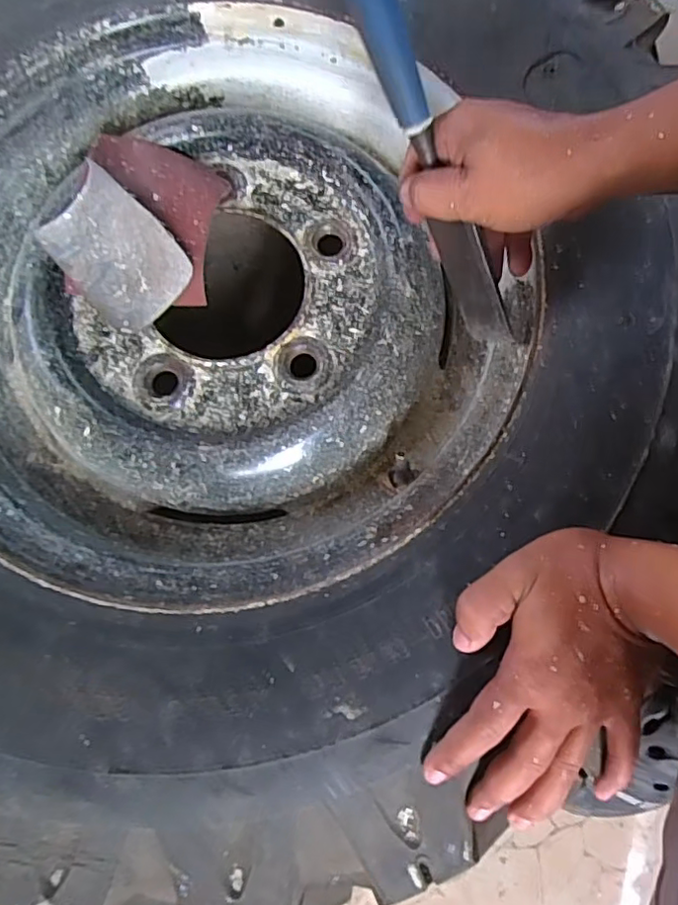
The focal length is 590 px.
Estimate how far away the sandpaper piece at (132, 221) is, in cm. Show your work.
Endpoints: (207, 165), (104, 321)
True span ≈ 13.0 cm
Span in the image = √((207 − 104)² + (321 − 165)²) = 187 px
Depth = focal length × true span ÷ span in the image = 590 × 13.0 ÷ 187 = 41.0 cm
